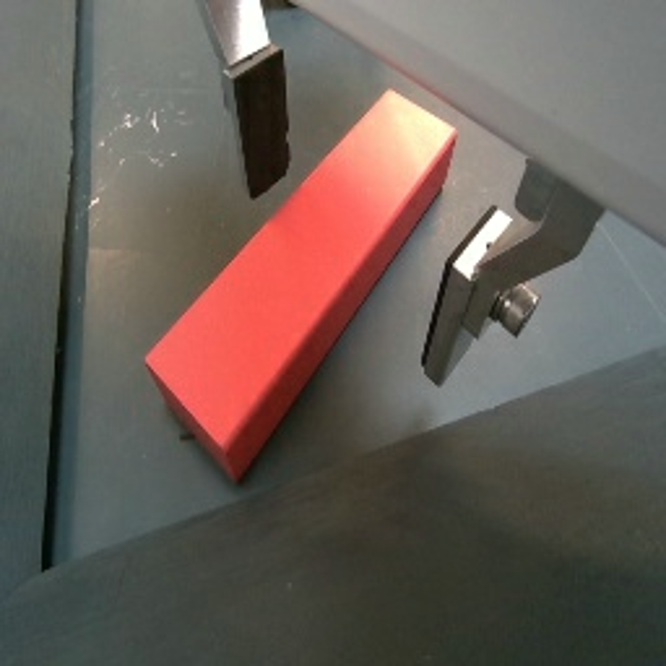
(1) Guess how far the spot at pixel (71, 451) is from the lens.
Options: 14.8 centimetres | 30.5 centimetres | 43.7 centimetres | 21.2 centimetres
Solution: 14.8 centimetres
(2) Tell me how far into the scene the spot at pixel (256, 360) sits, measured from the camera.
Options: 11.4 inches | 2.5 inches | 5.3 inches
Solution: 5.3 inches
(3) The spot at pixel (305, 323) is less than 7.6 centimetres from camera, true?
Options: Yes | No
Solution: No
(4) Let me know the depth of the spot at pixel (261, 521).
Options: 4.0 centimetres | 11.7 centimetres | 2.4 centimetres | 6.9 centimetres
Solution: 11.7 centimetres
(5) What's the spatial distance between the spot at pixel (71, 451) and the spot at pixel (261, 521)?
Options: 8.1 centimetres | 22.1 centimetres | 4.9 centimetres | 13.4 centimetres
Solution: 8.1 centimetres
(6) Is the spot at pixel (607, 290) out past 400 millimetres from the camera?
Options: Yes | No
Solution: No
